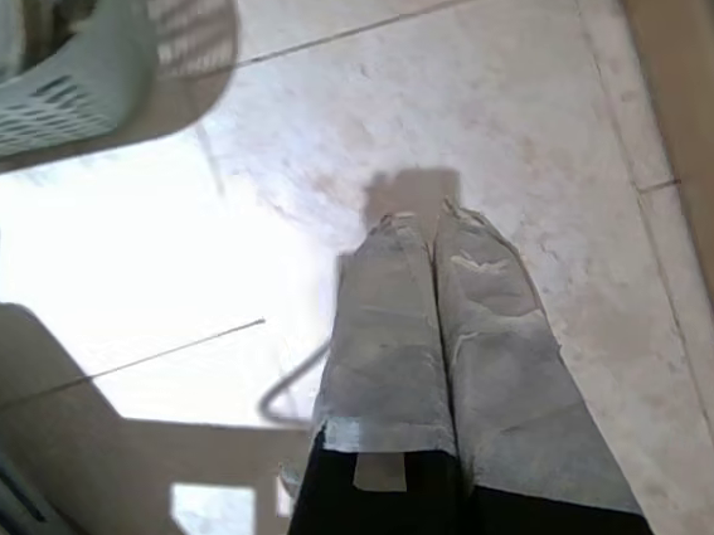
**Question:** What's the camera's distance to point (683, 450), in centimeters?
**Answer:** 69

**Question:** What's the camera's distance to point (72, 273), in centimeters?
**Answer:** 64

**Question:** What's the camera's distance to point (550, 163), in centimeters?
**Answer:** 68

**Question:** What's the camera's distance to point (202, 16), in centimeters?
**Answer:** 65

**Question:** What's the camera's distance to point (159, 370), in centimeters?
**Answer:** 64

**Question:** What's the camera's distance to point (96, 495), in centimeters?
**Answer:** 64

